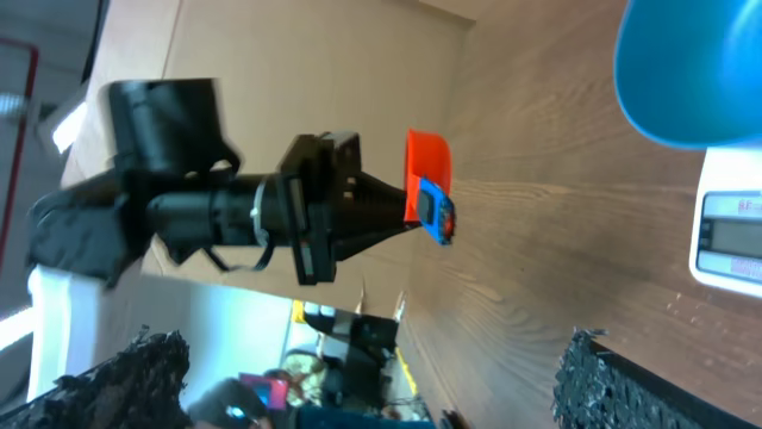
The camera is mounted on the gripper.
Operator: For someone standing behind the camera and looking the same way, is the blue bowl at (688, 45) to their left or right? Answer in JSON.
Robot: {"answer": "right"}
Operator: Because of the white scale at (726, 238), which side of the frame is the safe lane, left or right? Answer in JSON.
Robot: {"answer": "left"}
